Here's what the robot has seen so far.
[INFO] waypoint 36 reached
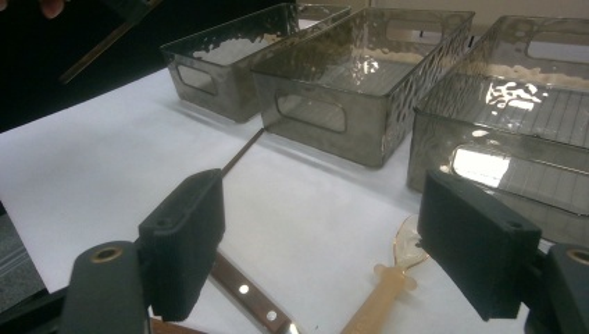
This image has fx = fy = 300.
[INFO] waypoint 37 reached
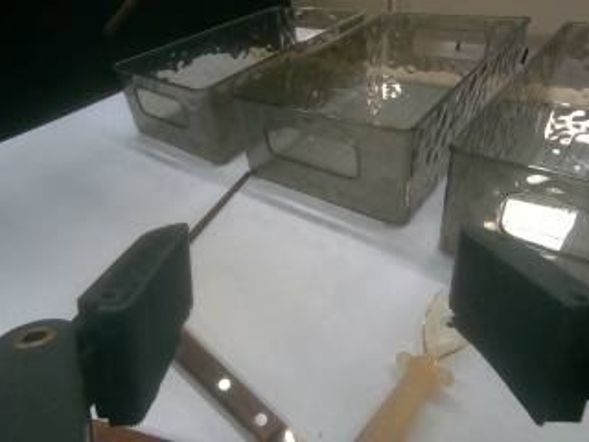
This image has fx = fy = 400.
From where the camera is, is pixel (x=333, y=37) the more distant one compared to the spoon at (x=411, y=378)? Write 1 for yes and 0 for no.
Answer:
1
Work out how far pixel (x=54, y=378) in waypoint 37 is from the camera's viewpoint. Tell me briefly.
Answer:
Estimated at 5.1 centimeters.
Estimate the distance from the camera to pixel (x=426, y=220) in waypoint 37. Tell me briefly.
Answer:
Close to 29.2 centimeters.
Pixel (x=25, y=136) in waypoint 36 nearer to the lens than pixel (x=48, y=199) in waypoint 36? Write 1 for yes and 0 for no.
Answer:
0
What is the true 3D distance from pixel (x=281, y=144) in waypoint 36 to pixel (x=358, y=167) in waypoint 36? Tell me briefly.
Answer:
Around 9.4 centimeters, point to point.
